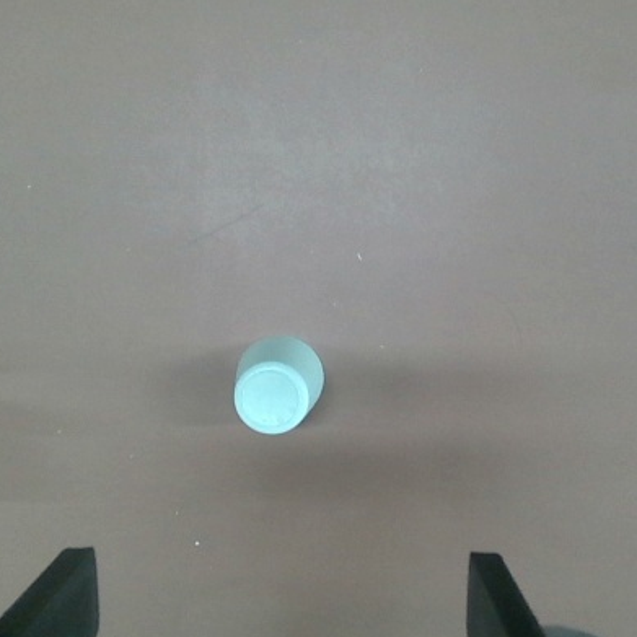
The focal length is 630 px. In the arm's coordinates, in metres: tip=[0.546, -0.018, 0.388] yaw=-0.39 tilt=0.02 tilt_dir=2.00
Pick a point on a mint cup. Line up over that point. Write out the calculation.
Mint cup: at (281, 386)
Going straight down, the gripper lands at: (320, 360)
Error right in the image ~ -0.028 m
Error up in the image ~ -0.008 m
Image right, in the arm's axes = (cos(yaw), sin(yaw)) = (cos(-0.39), sin(-0.39)) = (0.925, -0.380)
Image up, in the arm's axes = (-sin(yaw), cos(yaw)) = (0.380, 0.925)
Move = error right * image right + error up * image up = -0.028 * (0.925, -0.380) + (-0.008) * (0.380, 0.925) = (-0.029, 0.003) m
New position = tip + move = (0.546, -0.018) + (-0.029, 0.003) = (0.517, -0.015) m
Distance to move = sqrt((-0.029)**2 + 0.003**2) = 0.029 m
Lined up before moving (within 0.02 m)? 0.029 >= 0.02, so no
